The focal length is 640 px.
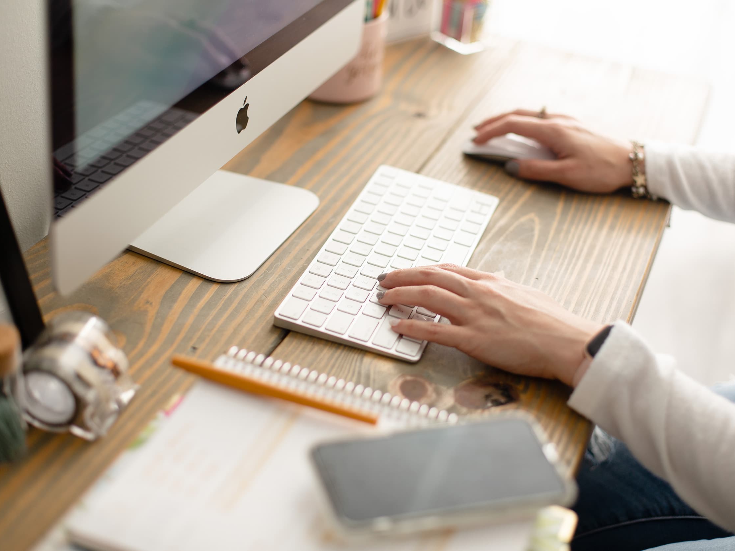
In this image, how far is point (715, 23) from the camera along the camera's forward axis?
5.44 ft

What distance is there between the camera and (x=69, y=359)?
0.48 meters

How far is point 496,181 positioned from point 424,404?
44cm

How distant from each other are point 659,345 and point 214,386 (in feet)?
4.90

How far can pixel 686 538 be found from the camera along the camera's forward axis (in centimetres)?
77

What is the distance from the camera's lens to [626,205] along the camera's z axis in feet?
2.92

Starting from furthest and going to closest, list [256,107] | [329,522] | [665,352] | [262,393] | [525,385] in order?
[665,352]
[256,107]
[525,385]
[262,393]
[329,522]

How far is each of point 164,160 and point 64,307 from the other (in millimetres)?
187

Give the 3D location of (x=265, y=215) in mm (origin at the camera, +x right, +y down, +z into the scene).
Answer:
(-127, -75, 798)

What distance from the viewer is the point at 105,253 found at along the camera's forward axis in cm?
56

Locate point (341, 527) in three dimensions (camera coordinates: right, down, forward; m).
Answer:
(-0.02, 0.16, 0.40)

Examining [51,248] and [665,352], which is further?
[665,352]

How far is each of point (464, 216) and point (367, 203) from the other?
13 cm

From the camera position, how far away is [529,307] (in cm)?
64

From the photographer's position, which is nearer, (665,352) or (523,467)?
(523,467)

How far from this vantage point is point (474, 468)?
0.44m

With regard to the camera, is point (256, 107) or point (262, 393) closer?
point (262, 393)

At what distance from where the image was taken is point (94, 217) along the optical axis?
532 millimetres

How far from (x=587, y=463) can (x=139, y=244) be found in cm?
61

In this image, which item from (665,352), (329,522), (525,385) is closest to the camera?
(329,522)

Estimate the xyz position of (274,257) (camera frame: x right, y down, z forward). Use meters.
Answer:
(-0.11, -0.02, 0.74)

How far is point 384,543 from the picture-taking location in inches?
16.7

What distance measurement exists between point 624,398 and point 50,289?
1.89 ft
